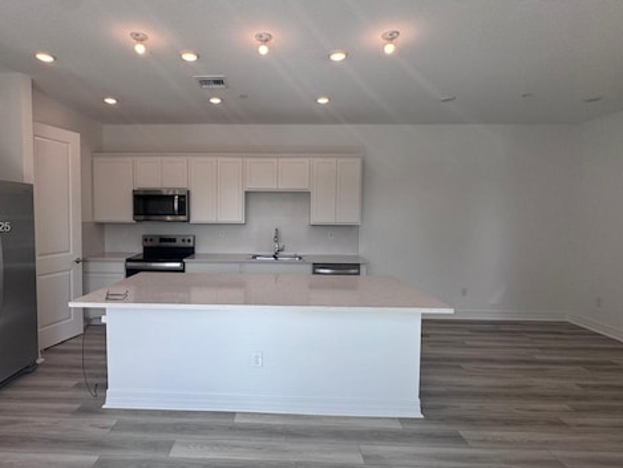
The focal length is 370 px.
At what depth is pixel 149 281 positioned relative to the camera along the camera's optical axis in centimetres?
309

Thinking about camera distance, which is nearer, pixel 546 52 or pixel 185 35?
pixel 185 35

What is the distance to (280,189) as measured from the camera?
4977mm

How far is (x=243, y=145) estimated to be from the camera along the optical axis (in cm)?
523

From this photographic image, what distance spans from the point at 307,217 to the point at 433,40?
2.99m

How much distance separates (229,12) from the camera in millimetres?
2229

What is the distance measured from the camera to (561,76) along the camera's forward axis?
3580 millimetres

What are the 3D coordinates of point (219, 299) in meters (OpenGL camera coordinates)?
(-0.66, -0.47, -2.54)

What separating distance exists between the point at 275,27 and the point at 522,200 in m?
4.51

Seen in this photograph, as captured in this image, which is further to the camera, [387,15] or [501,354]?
[501,354]

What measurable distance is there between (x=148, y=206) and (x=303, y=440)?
144 inches

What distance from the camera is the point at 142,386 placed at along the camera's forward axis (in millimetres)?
2698

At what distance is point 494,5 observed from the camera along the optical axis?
2.30m

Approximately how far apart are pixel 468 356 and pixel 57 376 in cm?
402

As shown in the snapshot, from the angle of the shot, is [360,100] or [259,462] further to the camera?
[360,100]

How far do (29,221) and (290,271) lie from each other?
2.91 metres

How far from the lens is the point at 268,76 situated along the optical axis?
3338 millimetres

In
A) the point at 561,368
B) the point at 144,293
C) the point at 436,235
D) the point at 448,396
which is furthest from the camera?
the point at 436,235

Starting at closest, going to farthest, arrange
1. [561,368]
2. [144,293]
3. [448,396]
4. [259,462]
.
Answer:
1. [259,462]
2. [144,293]
3. [448,396]
4. [561,368]

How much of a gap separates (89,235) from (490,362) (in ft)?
16.5

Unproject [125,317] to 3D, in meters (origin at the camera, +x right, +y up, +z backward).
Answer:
(-1.42, -0.63, -2.65)

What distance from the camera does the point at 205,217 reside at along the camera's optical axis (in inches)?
193

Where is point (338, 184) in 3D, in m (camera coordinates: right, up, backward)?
(0.32, 0.67, -5.00)
